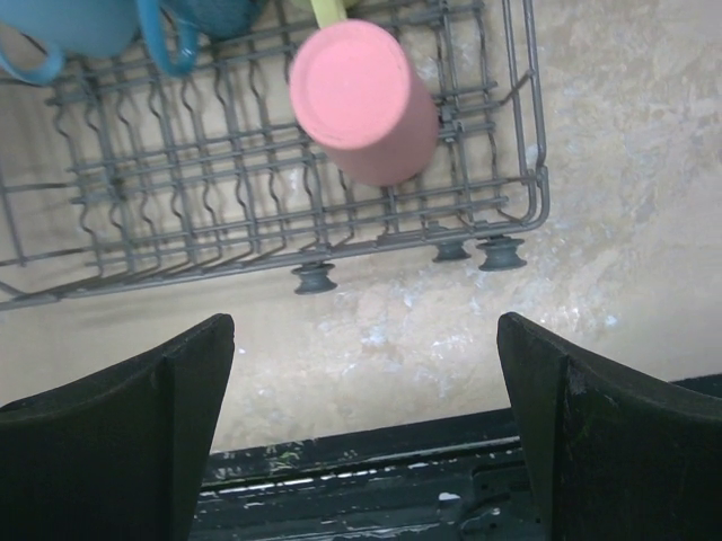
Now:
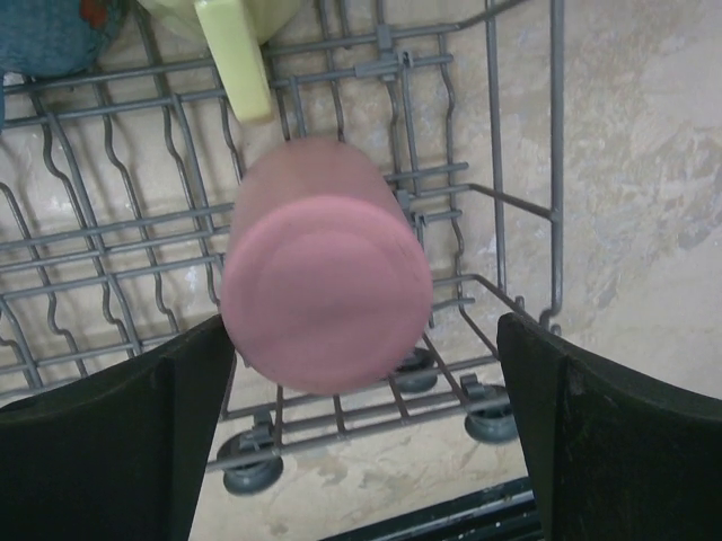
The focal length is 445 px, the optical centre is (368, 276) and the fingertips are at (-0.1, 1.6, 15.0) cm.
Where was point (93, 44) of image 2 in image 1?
[246, 10]
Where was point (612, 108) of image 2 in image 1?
[630, 37]
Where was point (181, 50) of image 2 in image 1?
[299, 18]
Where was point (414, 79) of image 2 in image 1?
[457, 25]
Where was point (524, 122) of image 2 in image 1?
[548, 53]
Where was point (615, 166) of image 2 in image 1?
[639, 86]
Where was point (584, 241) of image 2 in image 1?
[615, 156]
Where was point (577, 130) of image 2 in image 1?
[597, 57]
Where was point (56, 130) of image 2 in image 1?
[223, 72]
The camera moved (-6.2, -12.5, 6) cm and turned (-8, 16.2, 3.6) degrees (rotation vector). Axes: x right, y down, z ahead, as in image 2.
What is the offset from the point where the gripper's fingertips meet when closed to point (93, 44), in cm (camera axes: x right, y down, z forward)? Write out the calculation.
Match in image 1: (246, 10)
Lens distortion: small
Without the rotation = (246, 10) rotated by (8, -16.2, -3.6) degrees = (46, -117)
Disparity in y = -117 - 44 = -161 px
Pixels from centre = -117 - 276 = -393 px
Depth = (focal length * move down - pixels from centre * move ahead) / disparity = (445 * (-12.5) - (-393) * 6) / (-161) = (-5562.5 - (-2358)) / (-161) = -3204.5 / (-161) = 19.9 cm
Right of the camera ~ -12.5 cm
Down from the camera ~ -10.6 cm
From the fingertips = (right, down, depth) - fingertips = (-12.5, -10.6, 19.9) - (-0.1, 1.6, 15.0) = (-12.4, -12.2, 4.9) cm
Between the fingers? no
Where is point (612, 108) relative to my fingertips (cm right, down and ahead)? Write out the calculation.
Match in image 1: (630, 37)
Lens distortion: small
Without the rotation = (630, 37) rotated by (8, -16.2, -3.6) degrees = (480, -29)
Disparity in y = -29 - 108 = -137 px
Pixels from centre = -29 - 276 = -305 px
Depth = (focal length * move down - pixels from centre * move ahead) / disparity = (445 * (-12.5) - (-305) * 6) / (-137) = (-5562.5 - (-1830)) / (-137) = -3732.5 / (-137) = 27.2 cm
Right of the camera ~ 15.1 cm
Down from the camera ~ -10.4 cm
From the fingertips = (right, down, depth) - fingertips = (15.1, -10.4, 27.2) - (-0.1, 1.6, 15.0) = (15.2, -12.0, 12.2) cm
Between the fingers? no
